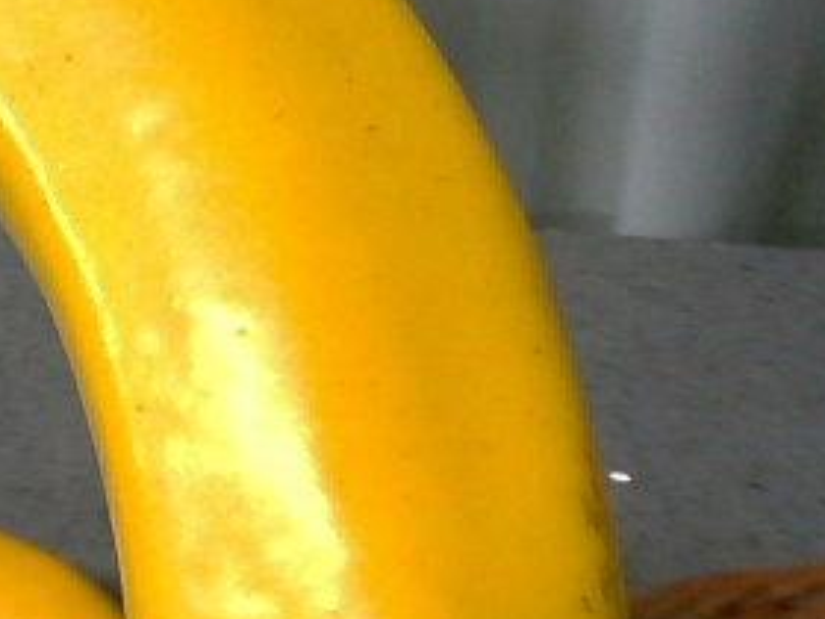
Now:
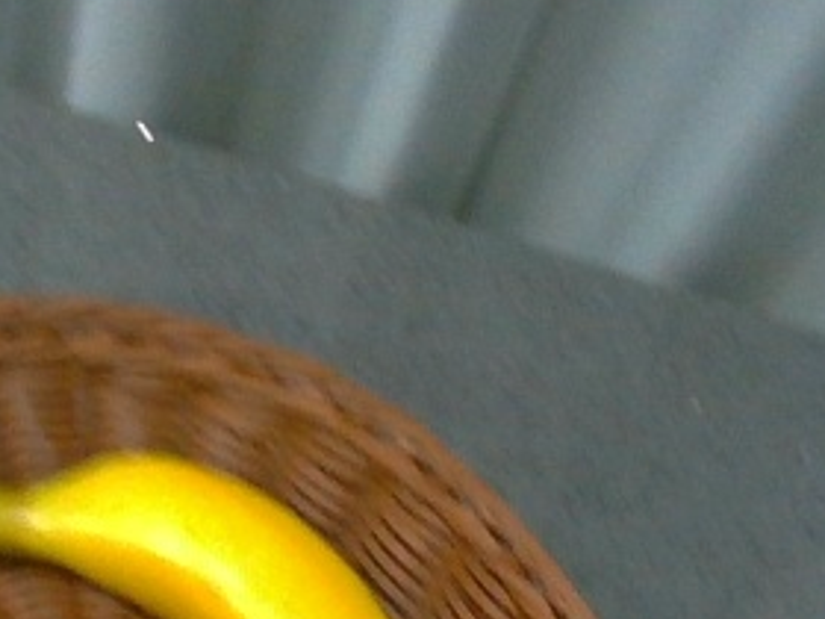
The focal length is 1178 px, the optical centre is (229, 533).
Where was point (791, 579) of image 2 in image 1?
out of view
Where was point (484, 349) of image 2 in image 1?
out of view
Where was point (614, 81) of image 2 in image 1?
out of view
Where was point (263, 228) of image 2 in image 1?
out of view
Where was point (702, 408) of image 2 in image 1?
out of view
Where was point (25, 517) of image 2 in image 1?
out of view
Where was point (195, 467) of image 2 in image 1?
out of view
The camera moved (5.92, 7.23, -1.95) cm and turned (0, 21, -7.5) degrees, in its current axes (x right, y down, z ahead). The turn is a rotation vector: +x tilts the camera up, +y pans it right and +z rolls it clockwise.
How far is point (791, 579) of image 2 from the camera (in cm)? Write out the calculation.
In image 1: out of view, so can't triangulate
Depth ~ 38.9 cm
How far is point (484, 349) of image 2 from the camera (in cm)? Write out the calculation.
In image 1: out of view, so can't triangulate
Depth ~ 42.7 cm
